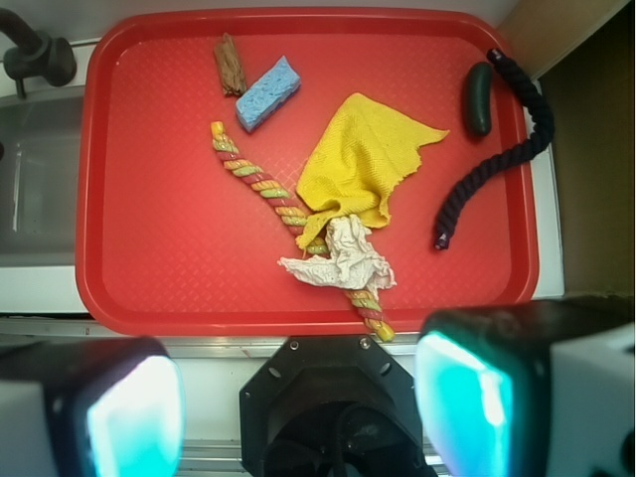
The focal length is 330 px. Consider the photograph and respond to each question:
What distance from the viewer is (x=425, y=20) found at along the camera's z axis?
0.301 meters

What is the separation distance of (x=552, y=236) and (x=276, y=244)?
0.853ft

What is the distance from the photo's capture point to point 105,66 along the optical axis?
293 millimetres

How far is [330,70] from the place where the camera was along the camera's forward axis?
306 mm

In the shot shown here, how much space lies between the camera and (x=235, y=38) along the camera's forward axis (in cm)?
30.7

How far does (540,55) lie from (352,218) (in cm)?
23.2

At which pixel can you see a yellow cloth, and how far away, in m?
[368,159], 0.273 m

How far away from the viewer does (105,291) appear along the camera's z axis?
0.280 meters

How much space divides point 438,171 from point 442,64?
109 millimetres

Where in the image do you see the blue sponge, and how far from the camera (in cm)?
(267, 91), 28.3 cm

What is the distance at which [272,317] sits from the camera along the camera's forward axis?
0.913 feet

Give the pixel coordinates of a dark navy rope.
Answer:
(505, 161)

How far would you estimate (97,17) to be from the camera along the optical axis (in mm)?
287

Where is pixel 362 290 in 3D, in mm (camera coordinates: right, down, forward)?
(50, 39, 272)

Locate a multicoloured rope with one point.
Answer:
(289, 215)

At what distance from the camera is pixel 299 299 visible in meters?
0.286

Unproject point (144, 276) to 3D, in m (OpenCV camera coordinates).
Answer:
(-0.139, 0.029, 0.285)

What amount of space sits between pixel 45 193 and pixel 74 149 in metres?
0.049
